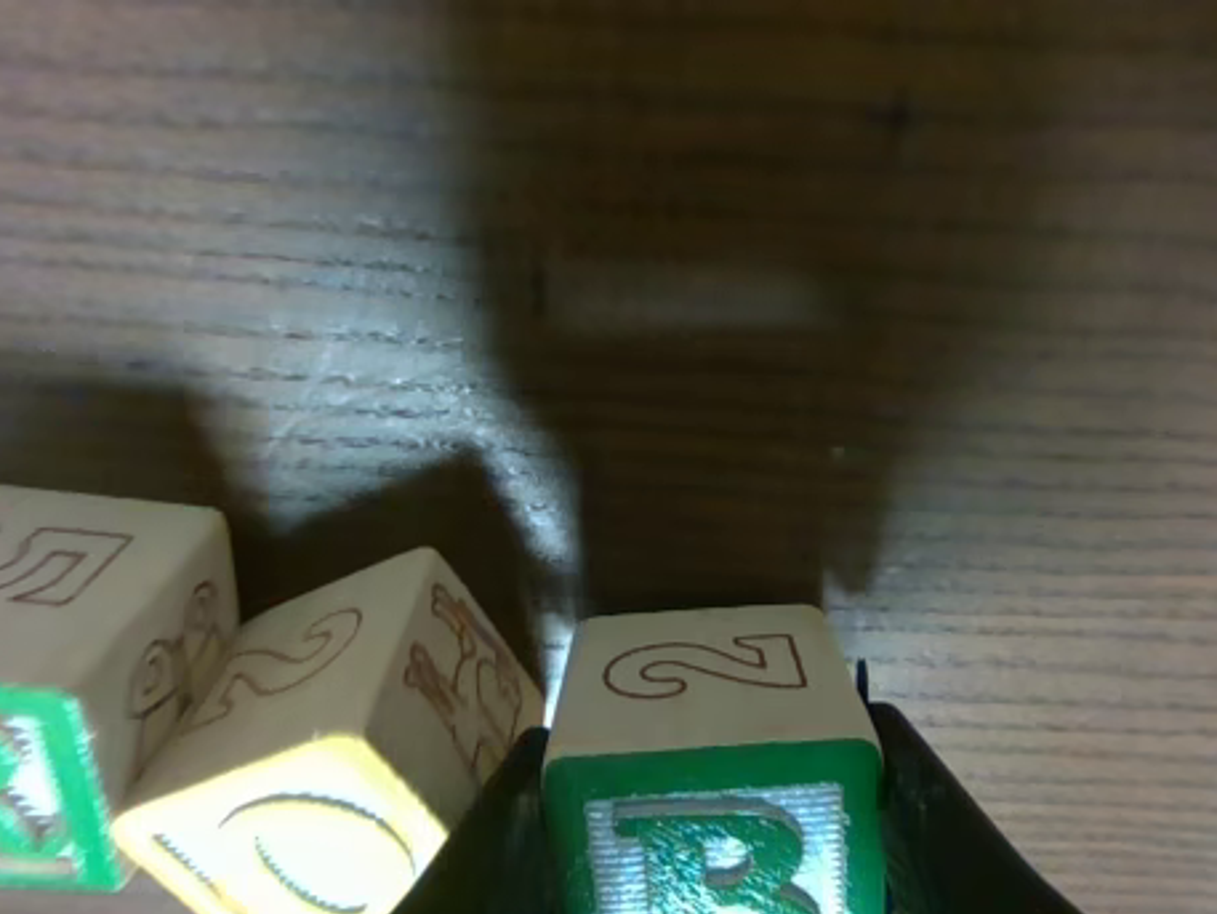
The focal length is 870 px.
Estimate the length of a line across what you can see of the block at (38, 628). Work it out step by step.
True span ~ 4.1 cm
Edges: (27, 884), (44, 490)
Span in the image = sqrt((44 - 27)**2 + (884 - 490)**2) = 394 px
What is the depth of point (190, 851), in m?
0.09
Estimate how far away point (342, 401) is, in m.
0.10
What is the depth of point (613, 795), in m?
0.08
